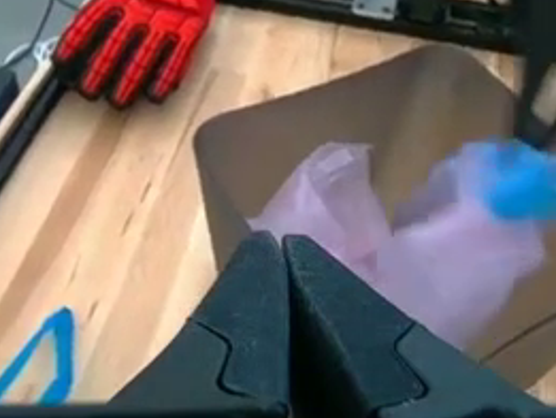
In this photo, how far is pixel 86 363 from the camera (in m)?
0.534

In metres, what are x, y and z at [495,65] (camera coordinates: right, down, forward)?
(0.254, -0.170, 0.819)

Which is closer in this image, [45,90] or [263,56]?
[45,90]

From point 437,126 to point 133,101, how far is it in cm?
36.4

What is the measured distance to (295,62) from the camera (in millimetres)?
791

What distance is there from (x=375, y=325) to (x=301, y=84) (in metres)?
0.707

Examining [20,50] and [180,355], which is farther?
[20,50]

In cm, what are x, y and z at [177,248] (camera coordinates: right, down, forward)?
(-8.9, 3.4, 61.1)

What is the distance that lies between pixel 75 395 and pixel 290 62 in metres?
0.443

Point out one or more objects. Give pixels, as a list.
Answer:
- pale pink-lilac translucent bag [437, 220]

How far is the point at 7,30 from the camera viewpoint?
2042 millimetres

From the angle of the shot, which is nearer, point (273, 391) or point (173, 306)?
point (273, 391)

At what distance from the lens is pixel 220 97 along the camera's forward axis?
743 millimetres

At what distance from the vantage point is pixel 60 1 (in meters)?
2.100

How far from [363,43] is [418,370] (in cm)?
79.5

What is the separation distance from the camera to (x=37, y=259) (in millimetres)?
588

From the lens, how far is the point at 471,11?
2.796 feet

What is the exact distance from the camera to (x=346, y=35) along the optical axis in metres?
0.837
